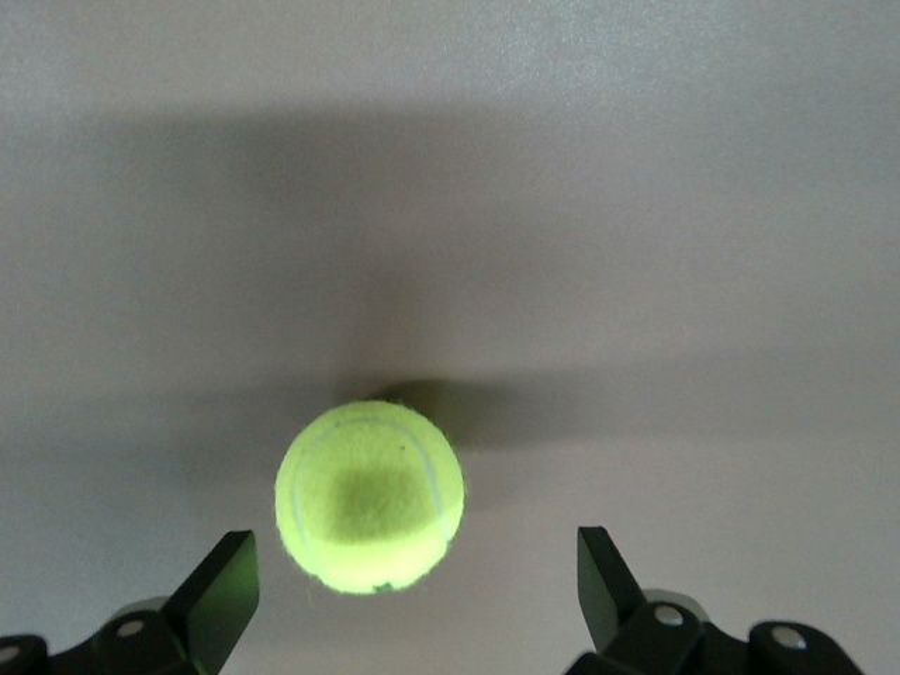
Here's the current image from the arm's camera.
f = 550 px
How wide should I open the fingers to get around the tennis ball? A rough figure will do.
Roughly 6 cm.
What distance separates the tennis ball from the camera? A rough figure will do.
Roughly 17 cm.
